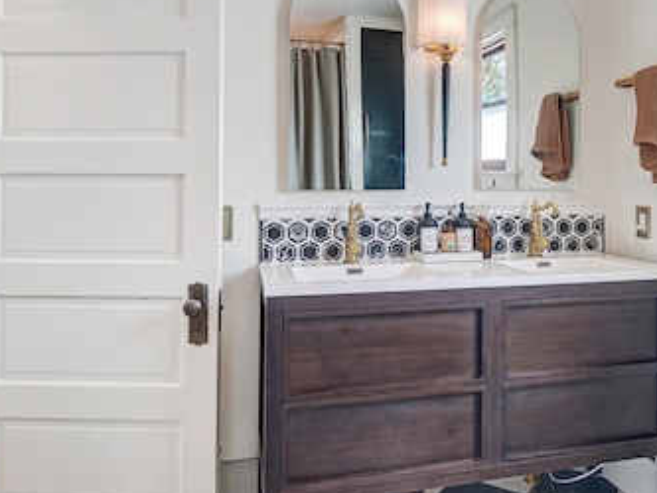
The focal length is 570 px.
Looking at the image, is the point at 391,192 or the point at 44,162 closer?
the point at 44,162

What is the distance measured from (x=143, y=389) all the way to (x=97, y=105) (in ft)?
2.88

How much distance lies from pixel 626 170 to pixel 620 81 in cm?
35

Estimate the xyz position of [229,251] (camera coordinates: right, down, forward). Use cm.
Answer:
(-35, 1, 210)

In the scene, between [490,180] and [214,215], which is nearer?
[214,215]

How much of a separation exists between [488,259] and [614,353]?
1.87 feet

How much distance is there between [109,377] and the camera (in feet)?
6.07

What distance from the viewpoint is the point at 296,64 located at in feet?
6.75

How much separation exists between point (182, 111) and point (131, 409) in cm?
92

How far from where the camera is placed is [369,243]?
7.11 ft

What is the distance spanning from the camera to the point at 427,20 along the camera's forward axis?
2.06m

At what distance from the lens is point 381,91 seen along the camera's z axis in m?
2.12

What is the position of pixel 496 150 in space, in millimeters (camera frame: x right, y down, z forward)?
(685, -392, 2218)

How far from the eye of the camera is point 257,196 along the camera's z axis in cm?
210

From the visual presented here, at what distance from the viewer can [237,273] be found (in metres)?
2.11

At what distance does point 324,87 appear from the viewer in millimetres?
2083

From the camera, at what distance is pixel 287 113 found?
208 cm

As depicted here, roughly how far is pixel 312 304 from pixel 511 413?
72cm

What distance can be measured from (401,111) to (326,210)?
48 centimetres

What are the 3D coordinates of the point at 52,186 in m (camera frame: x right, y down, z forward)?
(-0.83, -0.19, 1.82)

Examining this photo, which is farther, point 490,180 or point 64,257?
point 490,180
